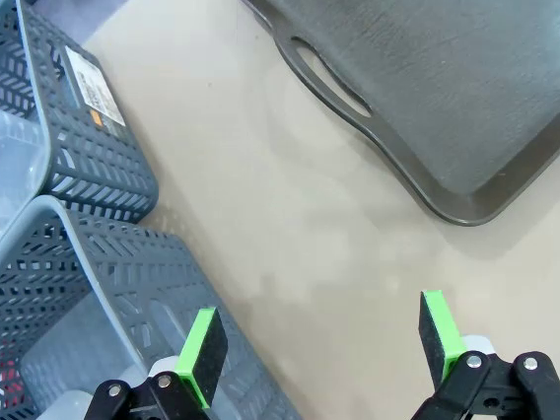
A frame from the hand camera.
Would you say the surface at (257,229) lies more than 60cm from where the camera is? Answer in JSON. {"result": false}
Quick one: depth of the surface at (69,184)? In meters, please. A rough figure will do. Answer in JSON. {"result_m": 0.18}
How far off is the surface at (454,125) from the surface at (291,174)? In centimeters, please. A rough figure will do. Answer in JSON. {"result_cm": 12}
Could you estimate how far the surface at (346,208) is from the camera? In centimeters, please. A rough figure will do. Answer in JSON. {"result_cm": 25}
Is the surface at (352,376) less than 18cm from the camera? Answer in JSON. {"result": false}
